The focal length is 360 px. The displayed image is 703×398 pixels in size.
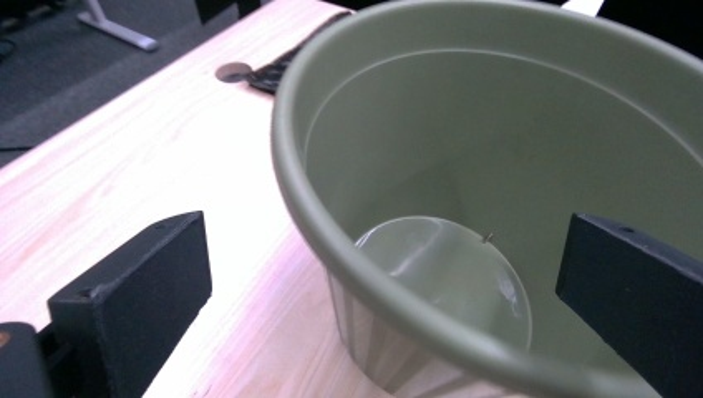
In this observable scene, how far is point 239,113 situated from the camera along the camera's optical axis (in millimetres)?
440

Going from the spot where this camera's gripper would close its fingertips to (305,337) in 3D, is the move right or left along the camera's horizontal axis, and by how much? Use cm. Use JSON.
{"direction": "left", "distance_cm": 4.5}

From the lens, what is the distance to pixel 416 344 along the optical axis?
9.8 centimetres

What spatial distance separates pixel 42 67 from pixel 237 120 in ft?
5.601

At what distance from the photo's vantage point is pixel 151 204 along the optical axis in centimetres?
35.1

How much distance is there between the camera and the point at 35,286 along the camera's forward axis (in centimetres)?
29.6

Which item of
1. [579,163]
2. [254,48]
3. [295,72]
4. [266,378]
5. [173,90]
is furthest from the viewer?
[254,48]

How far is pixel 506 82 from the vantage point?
0.763 ft

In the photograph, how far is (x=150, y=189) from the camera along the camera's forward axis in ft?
1.189

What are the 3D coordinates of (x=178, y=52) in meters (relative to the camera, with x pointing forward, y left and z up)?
(1.656, 0.803, 0.681)

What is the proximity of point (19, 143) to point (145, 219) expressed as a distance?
137.7 cm

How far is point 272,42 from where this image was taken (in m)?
0.541

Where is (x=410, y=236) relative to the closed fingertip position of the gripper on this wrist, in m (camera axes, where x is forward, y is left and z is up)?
(0.167, -0.036, -0.021)

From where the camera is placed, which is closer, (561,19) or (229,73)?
(561,19)

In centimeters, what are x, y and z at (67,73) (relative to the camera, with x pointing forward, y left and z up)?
(152.7, 121.7, 53.7)

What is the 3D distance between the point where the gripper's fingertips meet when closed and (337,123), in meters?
0.112

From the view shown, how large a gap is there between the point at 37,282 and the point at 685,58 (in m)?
0.469

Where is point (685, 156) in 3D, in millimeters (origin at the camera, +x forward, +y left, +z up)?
(184, -172, 22)

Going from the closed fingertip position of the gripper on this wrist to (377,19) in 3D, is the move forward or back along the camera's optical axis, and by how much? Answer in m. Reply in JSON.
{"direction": "forward", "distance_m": 0.087}

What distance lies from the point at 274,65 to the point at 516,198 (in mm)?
377

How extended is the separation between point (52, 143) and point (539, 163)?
0.485 m

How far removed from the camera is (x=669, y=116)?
19.0 cm

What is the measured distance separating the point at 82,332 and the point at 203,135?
15.60 inches

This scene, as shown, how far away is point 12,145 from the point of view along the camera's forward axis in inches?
49.95

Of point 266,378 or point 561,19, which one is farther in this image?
point 266,378

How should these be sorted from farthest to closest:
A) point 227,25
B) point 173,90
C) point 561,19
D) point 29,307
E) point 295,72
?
1. point 227,25
2. point 173,90
3. point 29,307
4. point 561,19
5. point 295,72

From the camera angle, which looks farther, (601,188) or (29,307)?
(29,307)
